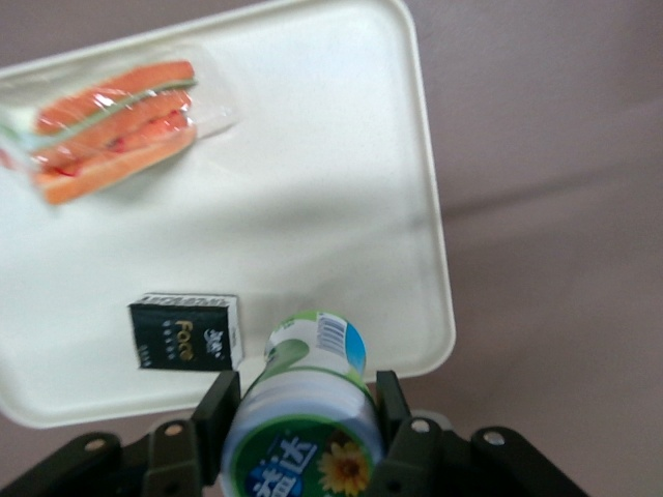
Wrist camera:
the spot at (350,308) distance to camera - 11.7 inches
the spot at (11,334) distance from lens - 12.6 inches
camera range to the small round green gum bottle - 4.7 inches
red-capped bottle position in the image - Not in view
